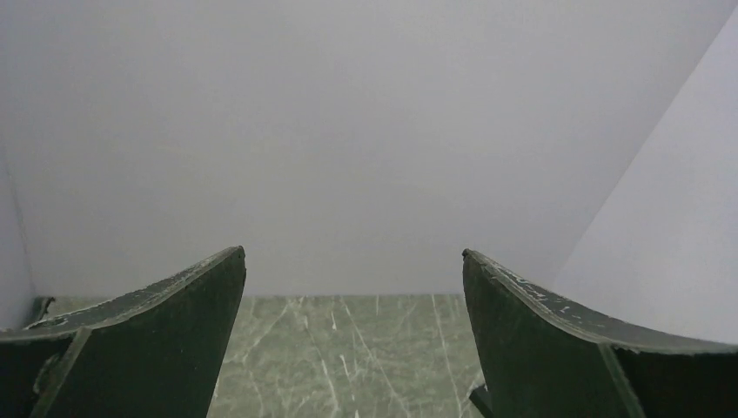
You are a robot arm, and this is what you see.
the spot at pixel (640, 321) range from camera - 83.8 cm.
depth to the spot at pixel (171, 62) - 53.3 cm.
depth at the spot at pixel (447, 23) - 59.8 cm.
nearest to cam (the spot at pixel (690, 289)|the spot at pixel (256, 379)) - The spot at pixel (256, 379).
